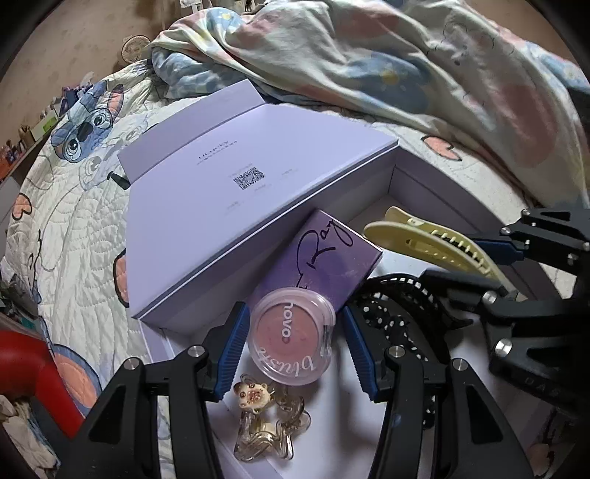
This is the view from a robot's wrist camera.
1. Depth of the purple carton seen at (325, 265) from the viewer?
The purple carton seen at (325, 265) sits 128 millimetres from the camera.
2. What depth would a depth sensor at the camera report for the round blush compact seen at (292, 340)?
Seen from the camera, the round blush compact seen at (292, 340) lies at a depth of 114 millimetres.
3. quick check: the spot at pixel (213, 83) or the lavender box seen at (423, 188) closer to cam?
Of the lavender box seen at (423, 188) and the spot at pixel (213, 83), the one nearer the lens is the lavender box seen at (423, 188).
